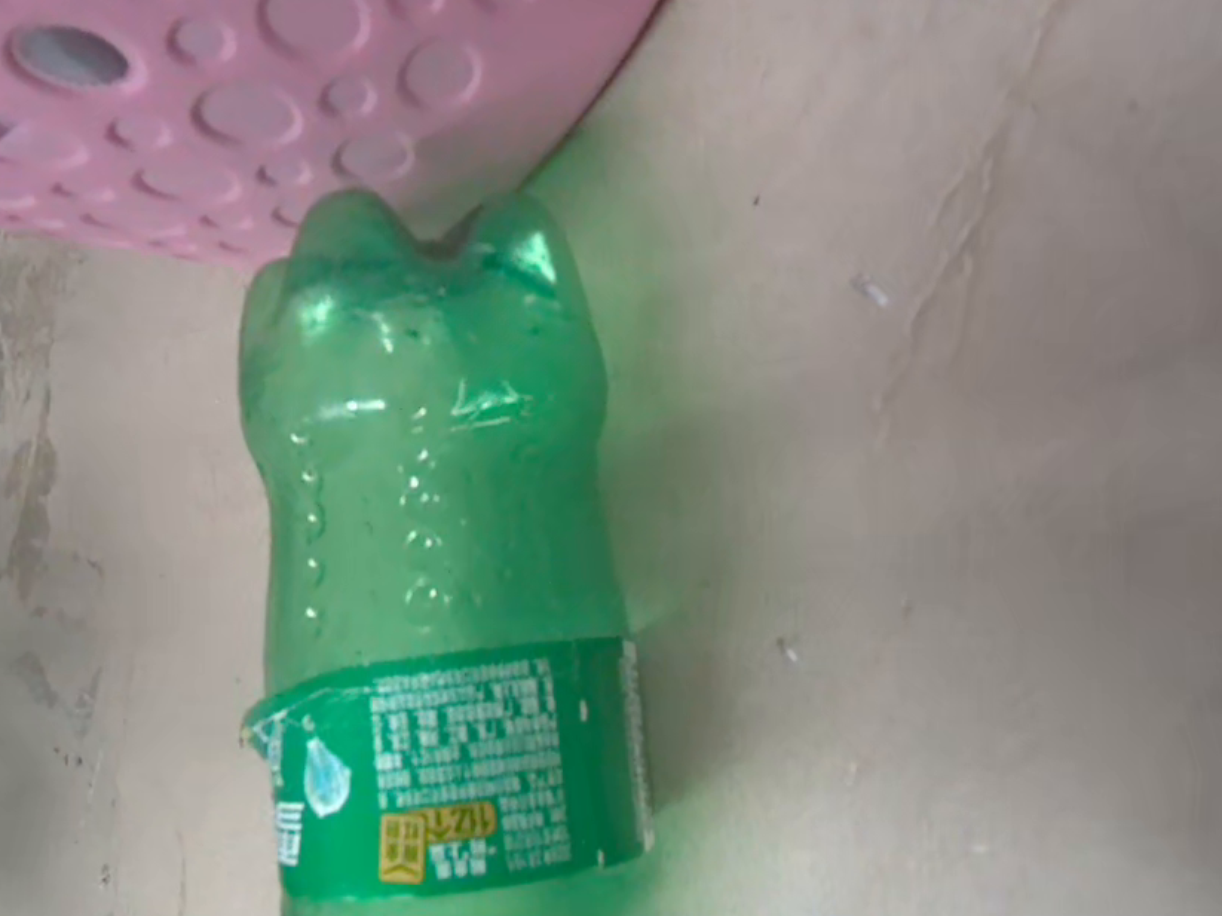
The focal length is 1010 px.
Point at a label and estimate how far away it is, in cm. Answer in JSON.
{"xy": [456, 769], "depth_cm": 13.9}
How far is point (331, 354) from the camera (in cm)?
14.9
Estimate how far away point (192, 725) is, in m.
0.291
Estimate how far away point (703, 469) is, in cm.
17.4
